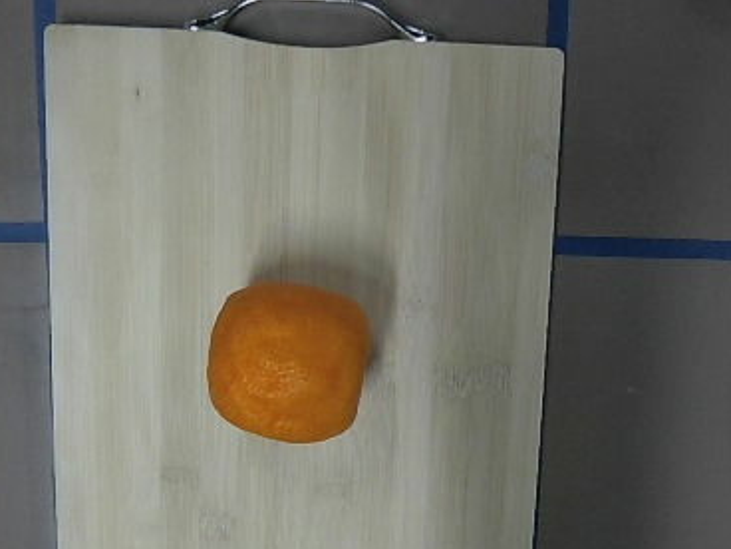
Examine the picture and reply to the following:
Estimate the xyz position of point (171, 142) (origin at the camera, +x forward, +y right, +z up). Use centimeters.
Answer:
(44.5, -9.1, 6.3)

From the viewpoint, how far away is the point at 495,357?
1.491ft

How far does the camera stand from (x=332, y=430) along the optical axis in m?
0.404

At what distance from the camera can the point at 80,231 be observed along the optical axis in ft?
1.490

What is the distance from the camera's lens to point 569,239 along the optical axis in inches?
17.78

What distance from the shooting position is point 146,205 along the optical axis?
0.450m

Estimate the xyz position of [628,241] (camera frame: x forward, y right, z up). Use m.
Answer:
(0.451, 0.131, 0.016)

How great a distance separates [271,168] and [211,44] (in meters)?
0.063

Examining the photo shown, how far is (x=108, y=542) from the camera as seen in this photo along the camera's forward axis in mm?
478

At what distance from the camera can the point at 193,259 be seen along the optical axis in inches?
17.84

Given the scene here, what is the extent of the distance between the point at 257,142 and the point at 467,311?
0.130 meters

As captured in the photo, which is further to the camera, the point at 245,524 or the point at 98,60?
the point at 245,524

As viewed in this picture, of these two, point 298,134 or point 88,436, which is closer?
point 298,134

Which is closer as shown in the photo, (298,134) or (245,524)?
(298,134)

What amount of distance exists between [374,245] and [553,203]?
89 mm

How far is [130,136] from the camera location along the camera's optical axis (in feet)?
1.462

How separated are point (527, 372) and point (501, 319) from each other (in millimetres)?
31

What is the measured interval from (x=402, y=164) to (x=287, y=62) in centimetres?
7.1

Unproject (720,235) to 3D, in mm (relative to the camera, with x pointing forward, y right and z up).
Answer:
(448, 176, 19)

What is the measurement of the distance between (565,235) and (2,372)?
291mm

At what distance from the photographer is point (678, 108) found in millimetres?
439
